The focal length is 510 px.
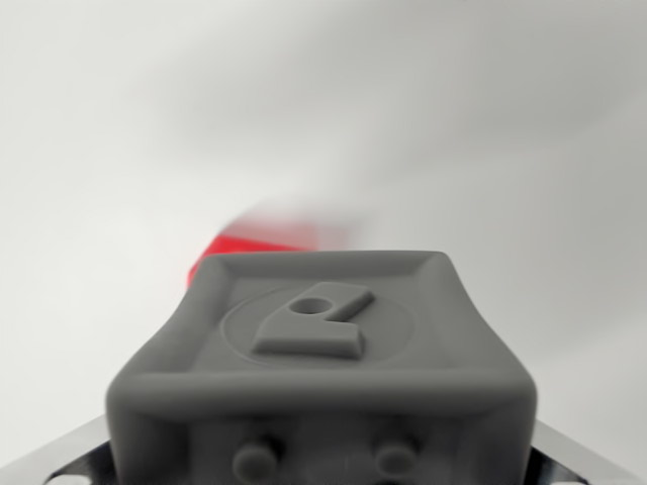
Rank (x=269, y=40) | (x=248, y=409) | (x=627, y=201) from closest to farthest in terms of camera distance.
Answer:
(x=248, y=409) → (x=269, y=40) → (x=627, y=201)

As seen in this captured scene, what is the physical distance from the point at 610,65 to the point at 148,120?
0.219m

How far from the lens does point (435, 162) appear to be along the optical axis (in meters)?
0.253

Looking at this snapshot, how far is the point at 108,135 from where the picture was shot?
25.1 centimetres

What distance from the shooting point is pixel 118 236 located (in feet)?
0.874

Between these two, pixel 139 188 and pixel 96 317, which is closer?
pixel 139 188

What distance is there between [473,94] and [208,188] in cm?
13.7

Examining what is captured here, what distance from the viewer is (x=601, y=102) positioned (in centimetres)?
24.4

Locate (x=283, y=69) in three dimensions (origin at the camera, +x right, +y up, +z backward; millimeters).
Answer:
(-22, 82, -241)

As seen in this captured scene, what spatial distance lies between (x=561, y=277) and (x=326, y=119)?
0.148 metres

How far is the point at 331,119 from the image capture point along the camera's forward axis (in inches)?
9.73

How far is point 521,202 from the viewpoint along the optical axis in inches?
10.19

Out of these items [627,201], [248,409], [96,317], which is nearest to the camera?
[248,409]

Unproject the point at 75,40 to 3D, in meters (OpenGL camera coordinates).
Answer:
(-0.118, 0.094, -0.238)

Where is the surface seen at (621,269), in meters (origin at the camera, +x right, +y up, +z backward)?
(0.151, -0.013, -0.269)

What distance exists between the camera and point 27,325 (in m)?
0.282

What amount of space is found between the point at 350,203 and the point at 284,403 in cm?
19.6

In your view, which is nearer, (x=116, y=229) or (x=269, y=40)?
(x=269, y=40)

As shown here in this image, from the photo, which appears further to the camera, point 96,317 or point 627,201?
point 96,317

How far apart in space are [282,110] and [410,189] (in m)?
0.074

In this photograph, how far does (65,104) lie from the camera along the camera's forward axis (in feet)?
0.810

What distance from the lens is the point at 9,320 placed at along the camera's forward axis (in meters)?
0.281

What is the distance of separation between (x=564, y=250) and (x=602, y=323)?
0.161 feet
